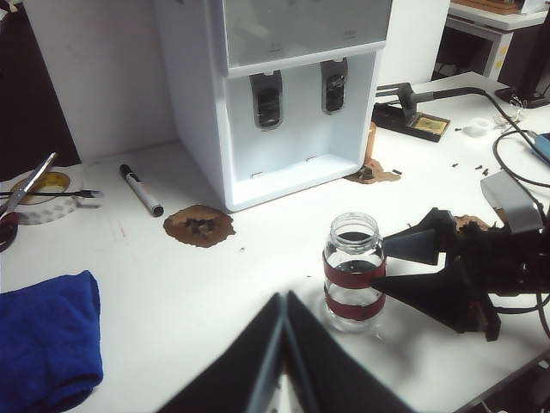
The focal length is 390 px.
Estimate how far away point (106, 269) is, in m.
0.516
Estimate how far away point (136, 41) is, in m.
0.647
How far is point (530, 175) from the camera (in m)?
0.666
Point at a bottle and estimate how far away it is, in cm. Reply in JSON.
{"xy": [354, 258], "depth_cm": 37.6}
